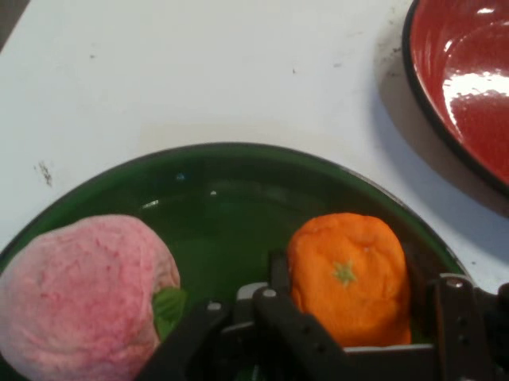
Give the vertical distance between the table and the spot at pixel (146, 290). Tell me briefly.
The spot at pixel (146, 290) is 5.3 cm above the table.
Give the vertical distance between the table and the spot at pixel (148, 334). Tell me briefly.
The spot at pixel (148, 334) is 4.2 cm above the table.
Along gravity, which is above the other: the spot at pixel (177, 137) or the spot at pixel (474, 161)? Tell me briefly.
The one that's higher is the spot at pixel (474, 161).
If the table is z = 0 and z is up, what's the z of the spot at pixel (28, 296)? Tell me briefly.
The spot at pixel (28, 296) is 5.4 cm above the table.
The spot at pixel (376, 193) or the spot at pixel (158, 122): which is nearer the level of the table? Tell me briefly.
The one that's lower is the spot at pixel (158, 122).
